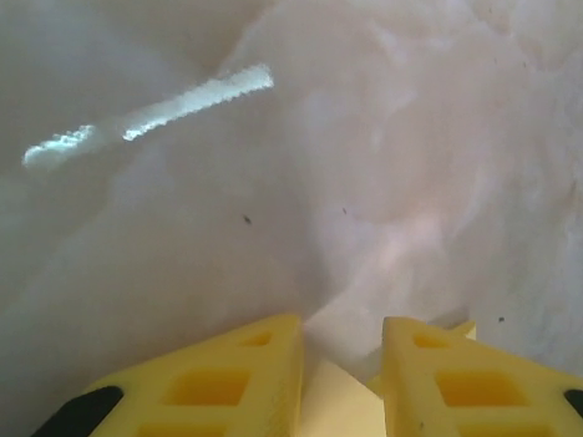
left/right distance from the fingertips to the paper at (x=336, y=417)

0.1 cm left

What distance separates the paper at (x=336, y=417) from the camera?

10.6 cm

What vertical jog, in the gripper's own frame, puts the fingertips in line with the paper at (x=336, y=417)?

2.5 cm down

